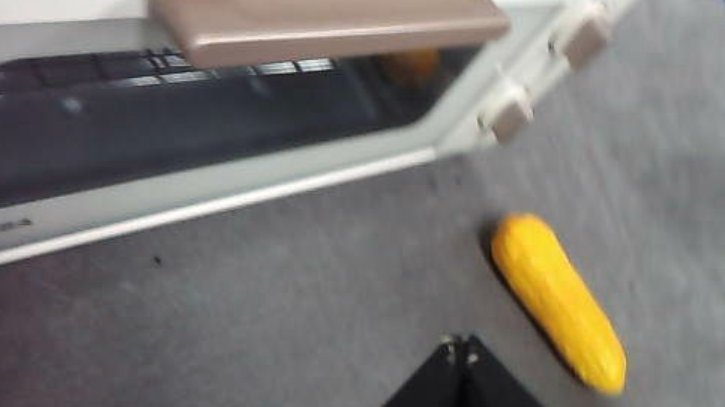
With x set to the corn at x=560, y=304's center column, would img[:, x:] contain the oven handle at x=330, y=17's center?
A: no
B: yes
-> A: no
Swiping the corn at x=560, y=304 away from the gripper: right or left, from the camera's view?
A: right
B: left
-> A: right
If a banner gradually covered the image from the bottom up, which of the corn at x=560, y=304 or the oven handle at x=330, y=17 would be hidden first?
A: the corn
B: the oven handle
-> A: the corn
